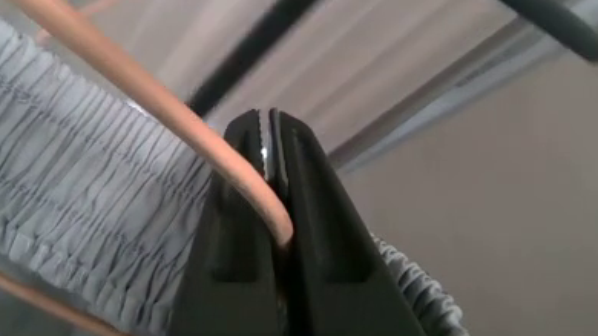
The surface at 494,102 is at a depth of 4.2 ft.
Seen from the camera, the surface at 497,258 lies at a depth of 4.0 ft.
Of the two, the surface at 417,2 and the surface at 503,51, the farther is the surface at 503,51.
Seen from the camera, the surface at 537,192 lies at a depth of 3.9 ft.
